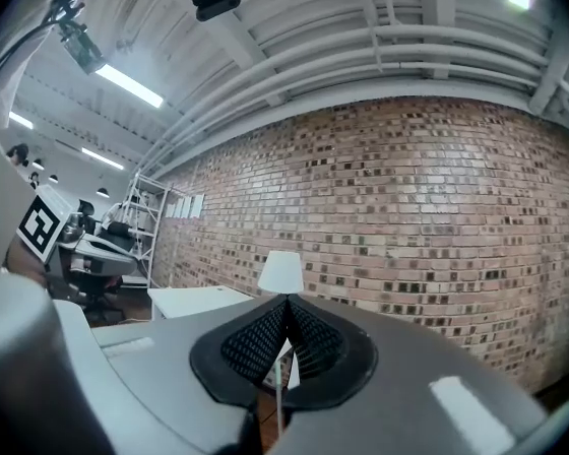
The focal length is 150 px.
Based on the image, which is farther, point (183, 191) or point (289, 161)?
point (183, 191)

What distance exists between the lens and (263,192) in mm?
1234

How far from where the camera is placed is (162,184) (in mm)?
2282

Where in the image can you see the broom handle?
[278, 402]

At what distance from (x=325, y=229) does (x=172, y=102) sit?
2.889m

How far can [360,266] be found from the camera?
2.583 ft

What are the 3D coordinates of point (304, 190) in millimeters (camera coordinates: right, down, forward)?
(140, -262, 1056)

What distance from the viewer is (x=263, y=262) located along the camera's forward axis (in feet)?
3.587

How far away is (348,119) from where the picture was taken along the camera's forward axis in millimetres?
1000

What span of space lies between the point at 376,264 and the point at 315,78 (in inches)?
59.39

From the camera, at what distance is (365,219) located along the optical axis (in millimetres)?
822

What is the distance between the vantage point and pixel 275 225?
110.9 centimetres

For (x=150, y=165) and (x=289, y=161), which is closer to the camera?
(x=289, y=161)

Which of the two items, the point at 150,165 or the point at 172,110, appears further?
the point at 150,165

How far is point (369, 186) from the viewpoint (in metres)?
0.843

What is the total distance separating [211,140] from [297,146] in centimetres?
154.9

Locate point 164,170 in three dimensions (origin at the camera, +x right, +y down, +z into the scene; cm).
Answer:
(-283.7, -131.7, 292.4)

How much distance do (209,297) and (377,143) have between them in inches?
59.96
